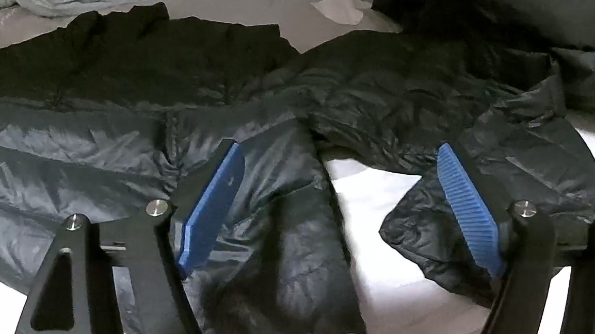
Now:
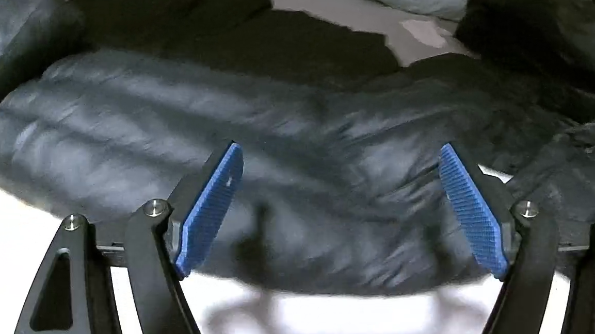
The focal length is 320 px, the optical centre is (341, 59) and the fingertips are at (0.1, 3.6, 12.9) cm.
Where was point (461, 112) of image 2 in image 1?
[350, 103]
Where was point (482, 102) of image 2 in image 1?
[387, 84]
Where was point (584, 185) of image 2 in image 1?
[526, 176]
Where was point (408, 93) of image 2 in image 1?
[285, 92]
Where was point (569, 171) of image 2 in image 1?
[504, 160]
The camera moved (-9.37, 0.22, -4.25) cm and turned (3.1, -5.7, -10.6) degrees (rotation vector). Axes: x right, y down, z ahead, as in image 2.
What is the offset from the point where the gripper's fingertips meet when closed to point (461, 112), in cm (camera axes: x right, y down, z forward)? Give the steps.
In image 1: (350, 103)
Lens distortion: too large to triangulate
Depth ≈ 30.1 cm
Right of the camera ≈ 12.1 cm
Down from the camera ≈ 5.3 cm
Offset = (right, down, depth) - fingertips = (12.1, 5.3, 30.1) - (0.1, 3.6, 12.9) = (12.0, 1.7, 17.2) cm
Is that point where the fingertips would close? no
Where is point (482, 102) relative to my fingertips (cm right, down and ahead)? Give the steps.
In image 1: (387, 84)
Lens distortion: too large to triangulate
Depth ≈ 33.6 cm
Right of the camera ≈ 16.0 cm
Down from the camera ≈ 4.9 cm
Offset = (right, down, depth) - fingertips = (16.0, 4.9, 33.6) - (0.1, 3.6, 12.9) = (15.9, 1.3, 20.7) cm
Is that point where the fingertips would close? no
